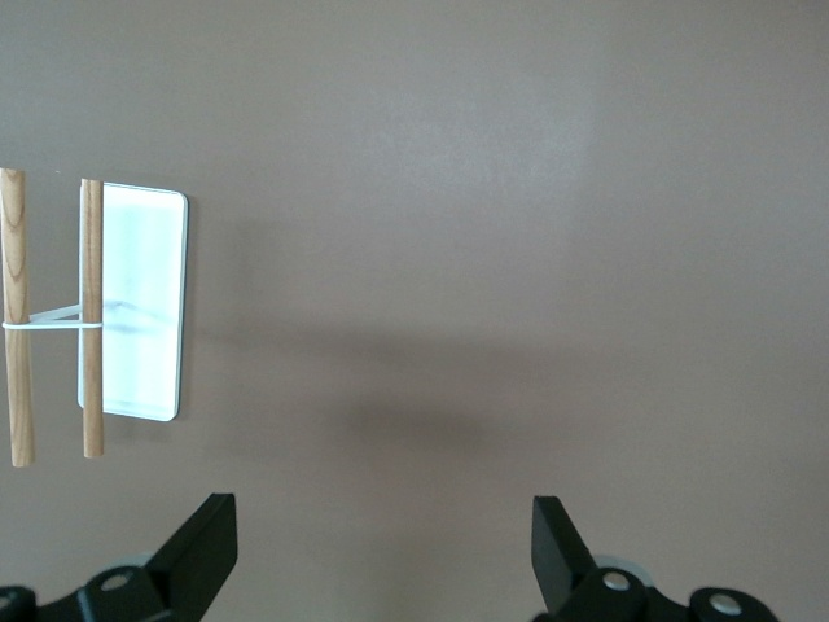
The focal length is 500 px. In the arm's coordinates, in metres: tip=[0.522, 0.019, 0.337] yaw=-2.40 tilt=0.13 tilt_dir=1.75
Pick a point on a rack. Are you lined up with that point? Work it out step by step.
Rack: pixel (93, 259)
Going straight down, the gripper lands at: (431, 311)
Offset right in the image ≈ -0.270 m
Offset up in the image ≈ 0.063 m
Image right, in the arm's axes = (cos(yaw), sin(yaw)) = (cos(-2.40), sin(-2.40)) = (-0.737, -0.675)
Image up, in the arm's axes = (-sin(yaw), cos(yaw)) = (0.675, -0.737)
Move = offset right × image right + offset up × image up = -0.270 × (-0.737, -0.675) + 0.063 × (0.675, -0.737) = (0.242, 0.136) m
Goal = tip + move = (0.522, 0.019) + (0.242, 0.136) = (0.764, 0.155) m
Length of the move = √(0.242² + 0.136²) = 0.278 m
Lined up (within 0.02 m)? 0.278 ≥ 0.02, so no
